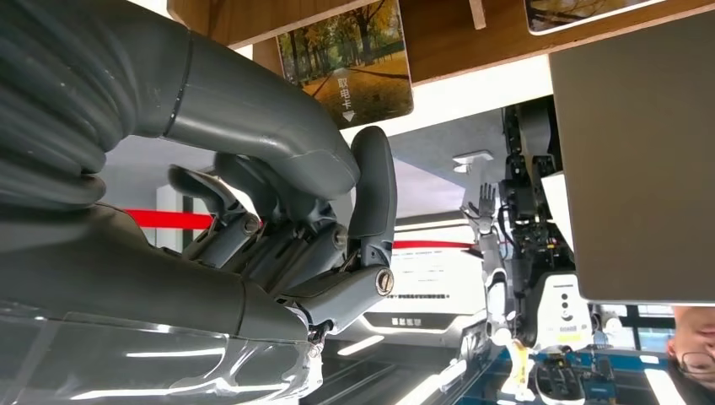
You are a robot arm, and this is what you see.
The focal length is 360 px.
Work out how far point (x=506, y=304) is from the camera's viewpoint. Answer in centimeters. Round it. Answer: 188 cm.
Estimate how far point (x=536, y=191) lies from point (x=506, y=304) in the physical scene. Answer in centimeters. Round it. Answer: 64 cm.
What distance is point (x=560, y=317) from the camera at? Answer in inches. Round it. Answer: 70 in.
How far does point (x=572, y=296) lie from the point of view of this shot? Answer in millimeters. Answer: 1800 mm.
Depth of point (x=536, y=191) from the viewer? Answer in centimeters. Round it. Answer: 200 cm.
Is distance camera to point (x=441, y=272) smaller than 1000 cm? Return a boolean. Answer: True
